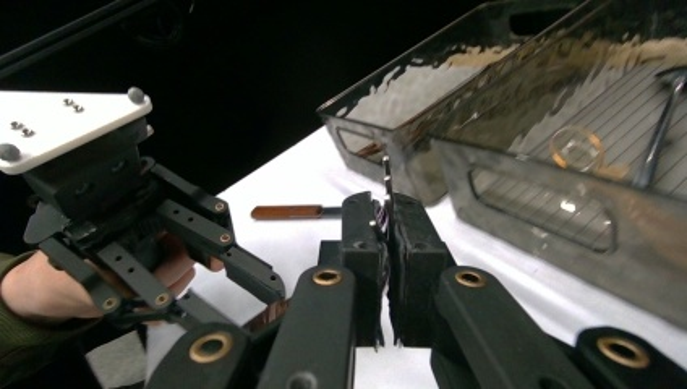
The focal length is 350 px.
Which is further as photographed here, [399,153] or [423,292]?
[399,153]

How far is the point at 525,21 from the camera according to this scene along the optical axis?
1.328 feet

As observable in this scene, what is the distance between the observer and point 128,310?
163 mm

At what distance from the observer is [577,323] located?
174 millimetres

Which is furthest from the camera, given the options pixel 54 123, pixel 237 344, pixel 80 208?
pixel 80 208

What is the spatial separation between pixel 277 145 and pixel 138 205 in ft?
2.237

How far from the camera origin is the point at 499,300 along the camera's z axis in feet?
0.202

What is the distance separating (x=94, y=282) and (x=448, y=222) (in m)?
0.226

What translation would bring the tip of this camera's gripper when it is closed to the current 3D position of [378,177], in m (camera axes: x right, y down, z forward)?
(0.026, -0.023, 0.235)

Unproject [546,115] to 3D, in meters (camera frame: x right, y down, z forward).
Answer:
(0.168, -0.065, 0.289)

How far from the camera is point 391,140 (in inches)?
10.57

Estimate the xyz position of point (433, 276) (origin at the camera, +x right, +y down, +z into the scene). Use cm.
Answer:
(1.9, 1.7, 7.5)

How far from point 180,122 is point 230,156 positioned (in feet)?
0.422

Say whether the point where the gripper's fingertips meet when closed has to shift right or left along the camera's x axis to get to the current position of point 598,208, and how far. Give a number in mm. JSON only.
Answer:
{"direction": "right", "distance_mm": 103}

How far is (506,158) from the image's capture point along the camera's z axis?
18.0cm

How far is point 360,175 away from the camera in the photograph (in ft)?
1.272

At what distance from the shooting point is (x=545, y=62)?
26.8cm

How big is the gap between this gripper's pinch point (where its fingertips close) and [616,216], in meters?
0.110

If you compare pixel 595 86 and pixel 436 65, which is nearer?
pixel 595 86

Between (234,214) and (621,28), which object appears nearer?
(621,28)

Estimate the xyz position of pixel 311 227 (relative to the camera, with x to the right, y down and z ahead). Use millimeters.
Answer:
(-31, 33, 348)

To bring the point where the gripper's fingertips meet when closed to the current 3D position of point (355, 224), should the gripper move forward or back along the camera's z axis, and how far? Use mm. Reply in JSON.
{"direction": "back", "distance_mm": 26}

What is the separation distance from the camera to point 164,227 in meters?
0.201

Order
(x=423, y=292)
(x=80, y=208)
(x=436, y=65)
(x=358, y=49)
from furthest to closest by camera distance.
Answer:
(x=358, y=49) → (x=436, y=65) → (x=80, y=208) → (x=423, y=292)

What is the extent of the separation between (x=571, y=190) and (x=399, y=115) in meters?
0.291

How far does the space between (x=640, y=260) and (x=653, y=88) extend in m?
0.221
